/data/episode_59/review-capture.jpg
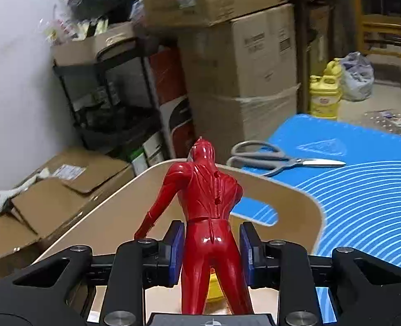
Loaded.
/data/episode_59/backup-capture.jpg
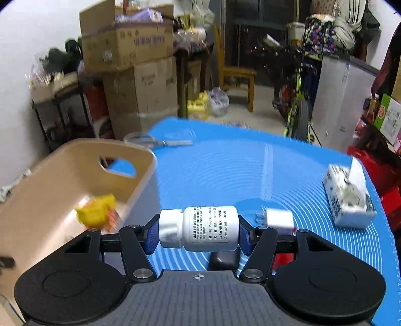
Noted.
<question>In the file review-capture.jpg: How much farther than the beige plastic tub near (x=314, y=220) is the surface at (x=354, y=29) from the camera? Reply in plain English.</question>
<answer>Along the optical axis, the surface at (x=354, y=29) is offset behind the beige plastic tub near (x=314, y=220) by 1.392 m.</answer>
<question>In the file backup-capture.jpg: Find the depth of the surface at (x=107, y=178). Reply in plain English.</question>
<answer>The photo places the surface at (x=107, y=178) at a depth of 0.316 m.</answer>
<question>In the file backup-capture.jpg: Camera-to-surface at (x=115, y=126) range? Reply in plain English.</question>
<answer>The depth of the surface at (x=115, y=126) is 1.015 m.</answer>
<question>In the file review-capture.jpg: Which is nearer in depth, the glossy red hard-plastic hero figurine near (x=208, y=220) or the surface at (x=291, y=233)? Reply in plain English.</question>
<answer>Between the glossy red hard-plastic hero figurine near (x=208, y=220) and the surface at (x=291, y=233), the one closer to the camera is the glossy red hard-plastic hero figurine near (x=208, y=220).</answer>
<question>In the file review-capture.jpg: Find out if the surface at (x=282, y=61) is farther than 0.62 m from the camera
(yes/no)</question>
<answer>yes</answer>
